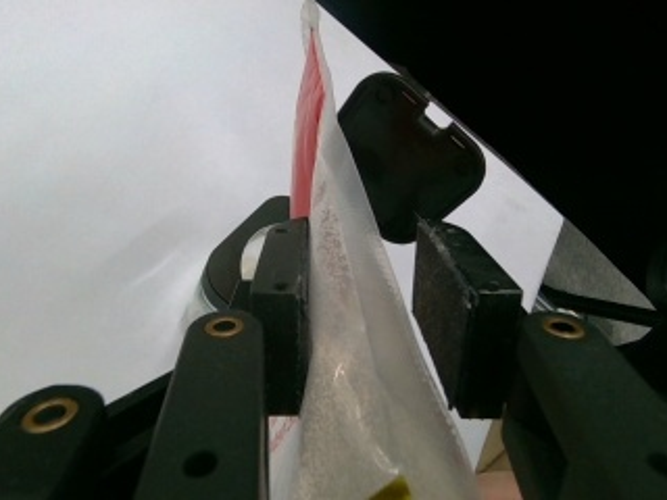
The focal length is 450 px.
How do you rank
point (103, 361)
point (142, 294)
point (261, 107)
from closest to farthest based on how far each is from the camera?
point (103, 361)
point (142, 294)
point (261, 107)

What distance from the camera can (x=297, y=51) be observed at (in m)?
0.41

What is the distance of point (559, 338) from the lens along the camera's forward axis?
2.86 inches

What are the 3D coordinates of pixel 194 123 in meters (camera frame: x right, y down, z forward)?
(-0.104, -0.094, 0.334)

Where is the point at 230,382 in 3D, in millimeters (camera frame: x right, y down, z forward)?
(-14, 18, 62)

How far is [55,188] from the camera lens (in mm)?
271

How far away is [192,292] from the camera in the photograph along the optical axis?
282 mm

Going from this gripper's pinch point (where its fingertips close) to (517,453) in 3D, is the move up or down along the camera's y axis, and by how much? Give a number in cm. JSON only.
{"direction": "down", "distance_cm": 3.1}

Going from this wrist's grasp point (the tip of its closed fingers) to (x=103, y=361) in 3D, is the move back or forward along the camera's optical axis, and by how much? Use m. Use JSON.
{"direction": "forward", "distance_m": 0.132}

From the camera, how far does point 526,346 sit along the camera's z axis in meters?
0.07

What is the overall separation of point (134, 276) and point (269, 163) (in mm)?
135

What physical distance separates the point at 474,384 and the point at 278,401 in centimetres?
3.5

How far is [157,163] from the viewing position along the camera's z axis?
0.31m

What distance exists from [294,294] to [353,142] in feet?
0.48

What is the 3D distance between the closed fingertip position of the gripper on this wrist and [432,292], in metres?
0.02

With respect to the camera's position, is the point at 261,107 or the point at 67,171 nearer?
the point at 67,171

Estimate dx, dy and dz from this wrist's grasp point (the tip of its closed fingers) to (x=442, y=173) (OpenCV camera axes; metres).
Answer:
(0.043, -0.036, 0.093)

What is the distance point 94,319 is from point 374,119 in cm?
18.8

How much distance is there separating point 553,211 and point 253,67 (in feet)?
1.07

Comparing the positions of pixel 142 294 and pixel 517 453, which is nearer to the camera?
pixel 517 453

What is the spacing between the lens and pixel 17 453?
0.05 metres

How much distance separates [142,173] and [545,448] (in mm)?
293

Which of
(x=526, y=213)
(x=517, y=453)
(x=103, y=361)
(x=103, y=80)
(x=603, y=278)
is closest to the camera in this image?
(x=517, y=453)

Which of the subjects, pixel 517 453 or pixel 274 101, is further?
pixel 274 101

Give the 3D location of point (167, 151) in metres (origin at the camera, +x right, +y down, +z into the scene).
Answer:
(-0.117, -0.070, 0.316)

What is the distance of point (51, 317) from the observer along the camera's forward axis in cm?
24.2

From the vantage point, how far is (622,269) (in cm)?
123.5
